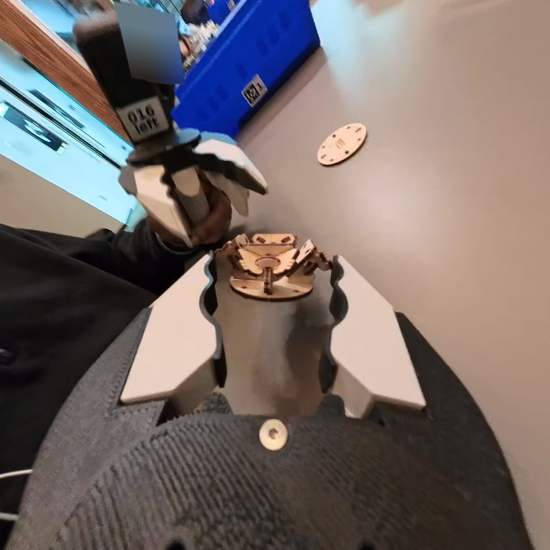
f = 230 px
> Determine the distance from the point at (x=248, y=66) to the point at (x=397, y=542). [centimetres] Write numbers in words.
Fifty-three centimetres
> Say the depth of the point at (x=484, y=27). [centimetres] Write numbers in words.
Twenty centimetres
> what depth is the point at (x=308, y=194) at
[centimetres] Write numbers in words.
Twenty-four centimetres
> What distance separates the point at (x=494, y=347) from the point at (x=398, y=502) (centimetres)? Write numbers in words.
Eleven centimetres
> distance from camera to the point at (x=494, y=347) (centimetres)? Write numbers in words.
Eleven centimetres
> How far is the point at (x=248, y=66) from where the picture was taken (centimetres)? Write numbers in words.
Thirty-eight centimetres
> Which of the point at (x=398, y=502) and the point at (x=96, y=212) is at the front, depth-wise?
The point at (x=398, y=502)
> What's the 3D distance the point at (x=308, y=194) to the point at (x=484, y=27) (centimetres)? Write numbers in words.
Twenty centimetres
